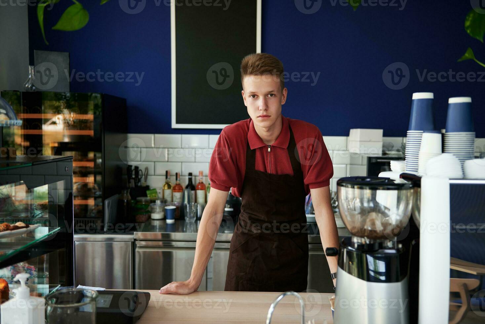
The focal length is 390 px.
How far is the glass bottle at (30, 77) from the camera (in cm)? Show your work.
Endpoints: (29, 65), (32, 91)
Real size ~ 20.3 cm
Apparent size = sqrt((32 - 29)**2 + (91 - 65)**2) = 26 px
Distance = focal length * real size / apparent size = 390 * 20.3 / 26 = 304.5 cm
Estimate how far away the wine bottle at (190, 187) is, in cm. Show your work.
Endpoints: (189, 172), (190, 202)
Real size ~ 26.5 cm
Apparent size = sqrt((190 - 189)**2 + (202 - 172)**2) = 30 px
Distance = focal length * real size / apparent size = 390 * 26.5 / 30 = 344.5 cm
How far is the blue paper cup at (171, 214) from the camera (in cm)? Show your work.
Endpoints: (170, 205), (170, 223)
Real size ~ 15.1 cm
Apparent size = 223 - 205 = 18 px
Distance = focal length * real size / apparent size = 390 * 15.1 / 18 = 327.2 cm
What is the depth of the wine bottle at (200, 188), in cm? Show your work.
Endpoints: (200, 170), (201, 205)
Real size ~ 30.4 cm
Apparent size = sqrt((201 - 200)**2 + (205 - 170)**2) = 35 px
Distance = focal length * real size / apparent size = 390 * 30.4 / 35 = 338.7 cm
